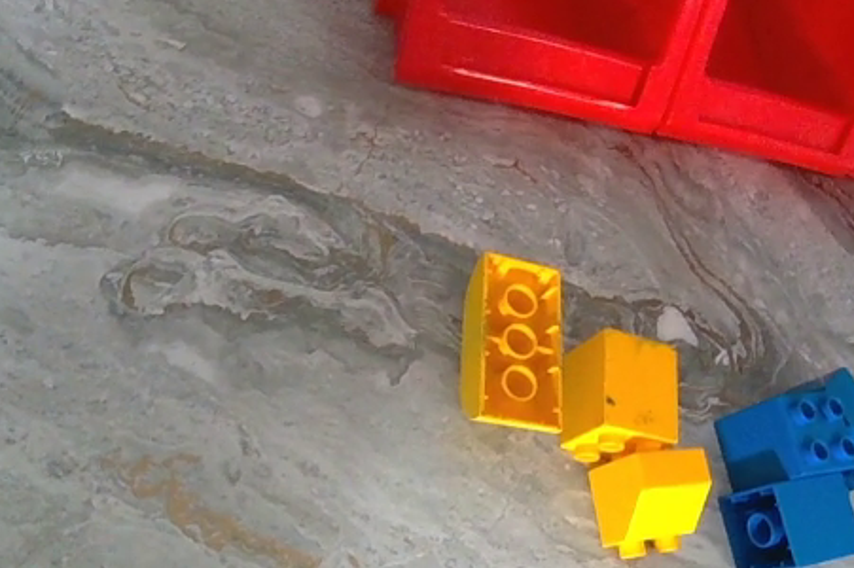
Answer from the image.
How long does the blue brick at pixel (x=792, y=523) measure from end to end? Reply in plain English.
I make the blue brick at pixel (x=792, y=523) about 4.8 centimeters.
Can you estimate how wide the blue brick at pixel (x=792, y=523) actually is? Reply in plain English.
I'd estimate 3.1 centimeters.
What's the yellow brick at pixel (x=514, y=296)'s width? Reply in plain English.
About 3.6 centimeters, judging by the image.
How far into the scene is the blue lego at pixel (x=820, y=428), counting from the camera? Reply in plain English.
I'd estimate 29.0 centimeters.
